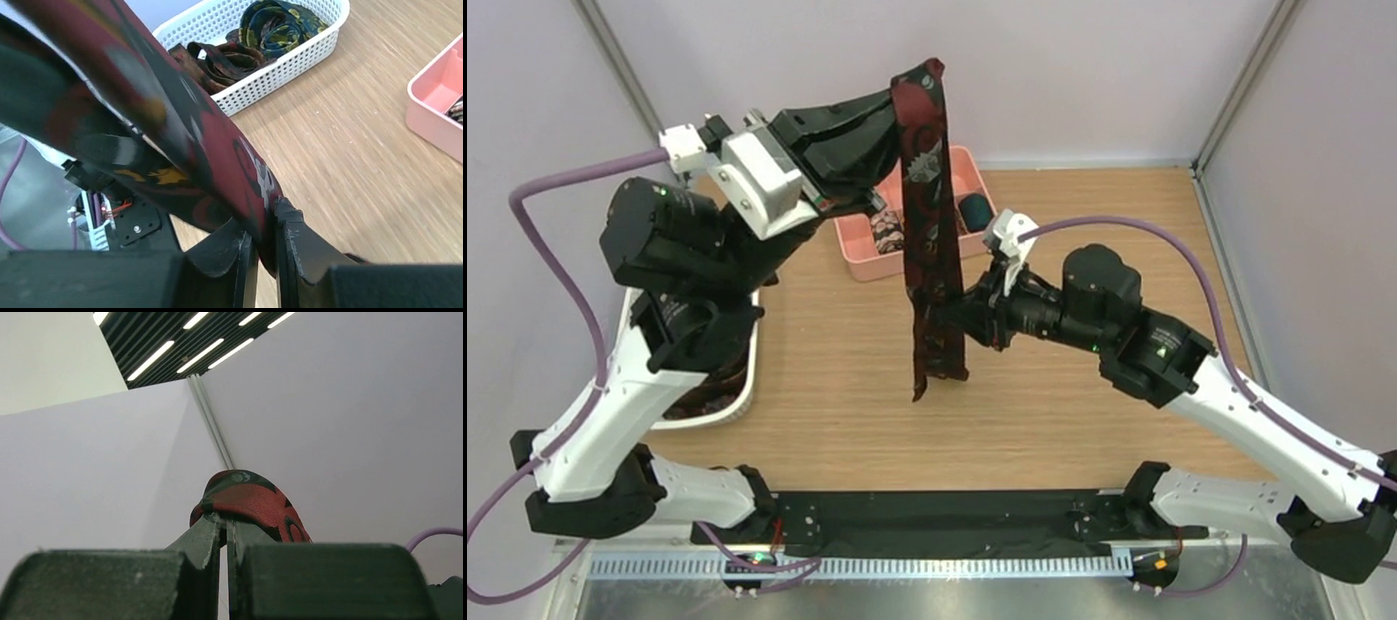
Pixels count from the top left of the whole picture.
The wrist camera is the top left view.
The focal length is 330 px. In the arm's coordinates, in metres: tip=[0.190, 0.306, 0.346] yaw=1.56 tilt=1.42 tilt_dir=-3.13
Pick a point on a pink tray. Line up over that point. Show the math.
Pink tray: at (457, 143)
Spot straight below the gripper: (265, 204)
Gap right in the image ≈ 0.215 m
Gap up in the image ≈ 0.196 m
Image right, in the arm's axes = (cos(yaw), sin(yaw)) = (cos(1.56), sin(1.56)) = (0.011, 1.000)
Image up, in the arm's axes = (-sin(yaw), cos(yaw)) = (-1.000, 0.011)
Move = gap right · image right + gap up · image up = 0.215 · (0.011, 1.000) + 0.196 · (-1.000, 0.011) = (-0.194, 0.217) m
New position = tip + move = (0.190, 0.306) + (-0.194, 0.217) = (-0.004, 0.523) m
Length of the move = √((-0.194)² + 0.217²) = 0.291 m
Lined up before the move (within 0.02 m)? 0.291 ≥ 0.02, so no
